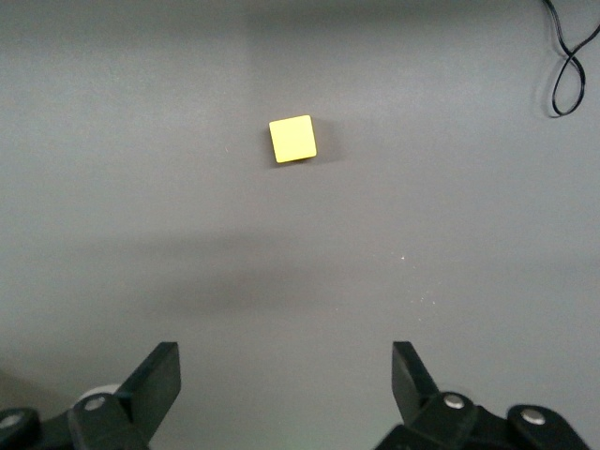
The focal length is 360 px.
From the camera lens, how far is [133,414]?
114 mm

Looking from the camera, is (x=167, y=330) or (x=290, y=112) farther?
(x=167, y=330)

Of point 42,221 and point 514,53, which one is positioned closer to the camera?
point 514,53

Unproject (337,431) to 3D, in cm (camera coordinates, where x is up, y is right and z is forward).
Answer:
(-34.3, 5.9, 60.1)

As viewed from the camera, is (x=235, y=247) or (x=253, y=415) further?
(x=253, y=415)

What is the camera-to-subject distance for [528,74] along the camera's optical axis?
46.0 cm

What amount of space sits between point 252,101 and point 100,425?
0.443 metres

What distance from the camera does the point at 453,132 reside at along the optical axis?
480mm

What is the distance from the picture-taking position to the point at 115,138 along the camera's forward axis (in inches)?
19.61

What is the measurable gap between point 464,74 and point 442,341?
384mm

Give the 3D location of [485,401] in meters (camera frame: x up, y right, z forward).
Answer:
(-0.282, 0.293, 0.577)

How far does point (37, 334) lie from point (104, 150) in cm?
32.5

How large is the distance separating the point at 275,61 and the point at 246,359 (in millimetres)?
441

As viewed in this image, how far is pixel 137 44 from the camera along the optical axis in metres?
0.468

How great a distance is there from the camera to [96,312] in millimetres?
564

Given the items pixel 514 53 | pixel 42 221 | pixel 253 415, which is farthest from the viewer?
pixel 253 415

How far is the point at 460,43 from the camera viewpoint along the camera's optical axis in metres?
0.454

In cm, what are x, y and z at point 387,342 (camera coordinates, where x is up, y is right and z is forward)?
(-17.9, 13.1, 55.8)

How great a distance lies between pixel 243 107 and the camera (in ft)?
1.582

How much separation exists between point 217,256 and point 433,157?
0.336m

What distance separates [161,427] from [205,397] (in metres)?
0.103

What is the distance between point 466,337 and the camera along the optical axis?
0.551 metres

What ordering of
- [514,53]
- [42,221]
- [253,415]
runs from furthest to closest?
[253,415]
[42,221]
[514,53]
